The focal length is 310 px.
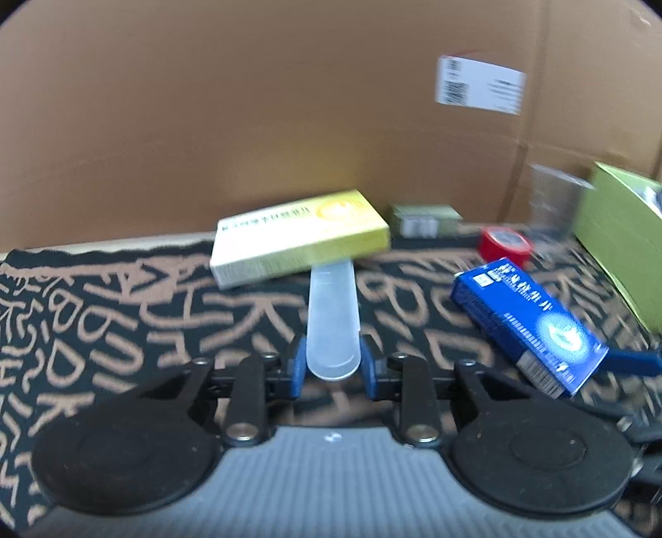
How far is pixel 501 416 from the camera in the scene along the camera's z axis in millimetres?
58

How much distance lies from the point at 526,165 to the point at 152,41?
1.088 ft

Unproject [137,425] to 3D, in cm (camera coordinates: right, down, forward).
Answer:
(-4.5, 3.6, 5.3)

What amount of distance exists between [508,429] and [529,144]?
269mm

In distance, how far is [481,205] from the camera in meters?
0.265

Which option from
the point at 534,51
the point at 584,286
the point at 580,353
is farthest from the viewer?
the point at 584,286

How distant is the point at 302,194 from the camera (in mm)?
241

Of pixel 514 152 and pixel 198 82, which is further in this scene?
pixel 514 152

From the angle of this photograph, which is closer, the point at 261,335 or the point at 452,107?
the point at 261,335

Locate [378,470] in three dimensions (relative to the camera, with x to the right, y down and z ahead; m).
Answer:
(0.009, 0.040, 0.050)

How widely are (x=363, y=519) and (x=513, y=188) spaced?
30.2 centimetres

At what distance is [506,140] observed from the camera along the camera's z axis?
222 mm

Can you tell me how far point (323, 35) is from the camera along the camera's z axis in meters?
0.161

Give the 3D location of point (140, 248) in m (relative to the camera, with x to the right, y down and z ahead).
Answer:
(-0.168, -0.018, 0.232)

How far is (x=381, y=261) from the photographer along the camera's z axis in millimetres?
224

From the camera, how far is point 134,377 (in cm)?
13.9

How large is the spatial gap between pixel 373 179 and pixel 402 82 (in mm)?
83

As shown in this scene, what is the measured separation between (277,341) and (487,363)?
0.402 ft

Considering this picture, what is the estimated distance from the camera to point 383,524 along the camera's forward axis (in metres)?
0.037

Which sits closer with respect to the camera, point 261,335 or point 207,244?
point 261,335

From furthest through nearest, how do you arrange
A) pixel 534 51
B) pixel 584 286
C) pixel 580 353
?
1. pixel 584 286
2. pixel 534 51
3. pixel 580 353

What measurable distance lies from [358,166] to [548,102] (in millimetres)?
192

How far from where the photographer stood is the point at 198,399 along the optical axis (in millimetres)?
73
